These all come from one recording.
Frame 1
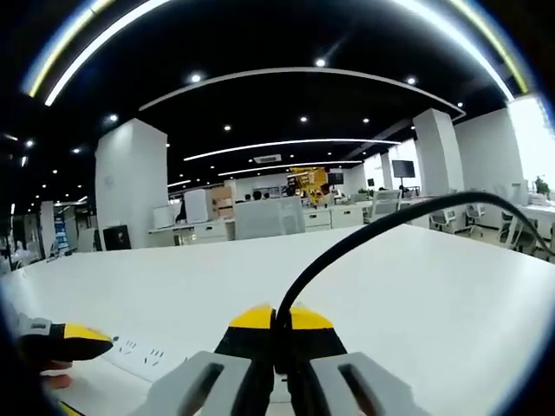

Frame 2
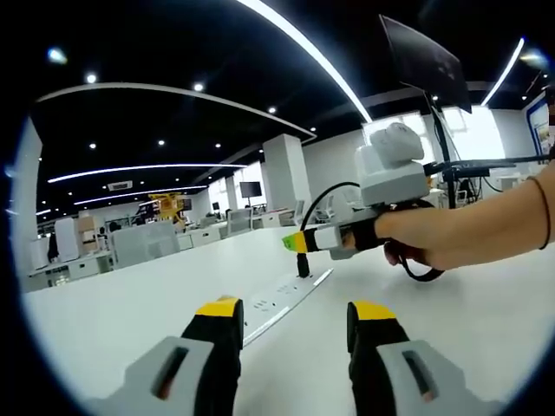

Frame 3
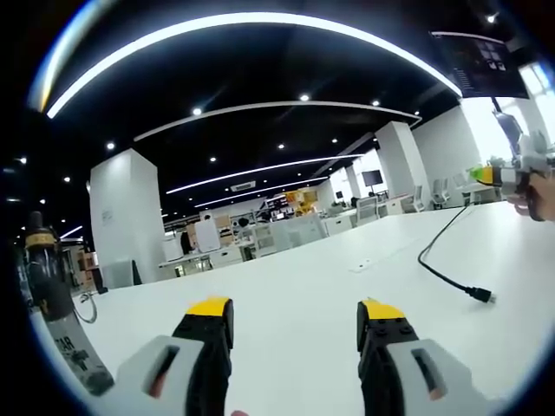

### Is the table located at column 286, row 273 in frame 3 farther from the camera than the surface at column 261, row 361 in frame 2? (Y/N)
Y

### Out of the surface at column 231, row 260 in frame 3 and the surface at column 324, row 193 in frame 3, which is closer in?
surface at column 231, row 260 in frame 3

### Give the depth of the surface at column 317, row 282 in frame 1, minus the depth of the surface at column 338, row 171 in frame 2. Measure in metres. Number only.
-4.74

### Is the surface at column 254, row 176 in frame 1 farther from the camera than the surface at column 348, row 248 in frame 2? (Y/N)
Y

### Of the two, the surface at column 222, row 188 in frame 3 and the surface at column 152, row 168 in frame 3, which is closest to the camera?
surface at column 152, row 168 in frame 3

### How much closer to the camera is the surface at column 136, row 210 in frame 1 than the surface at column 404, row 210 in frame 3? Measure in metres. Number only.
1.06

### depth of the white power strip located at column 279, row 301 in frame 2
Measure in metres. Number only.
0.20

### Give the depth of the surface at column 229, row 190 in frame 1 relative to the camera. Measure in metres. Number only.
2.78

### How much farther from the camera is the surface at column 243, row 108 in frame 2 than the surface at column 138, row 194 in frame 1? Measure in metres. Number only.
0.71

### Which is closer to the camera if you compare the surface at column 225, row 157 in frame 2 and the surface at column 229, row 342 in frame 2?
surface at column 229, row 342 in frame 2

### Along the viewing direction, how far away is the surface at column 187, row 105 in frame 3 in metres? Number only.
2.05

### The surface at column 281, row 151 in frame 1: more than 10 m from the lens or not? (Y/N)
N

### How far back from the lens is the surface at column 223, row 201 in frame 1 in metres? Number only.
2.74

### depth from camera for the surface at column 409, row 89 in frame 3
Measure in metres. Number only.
2.48

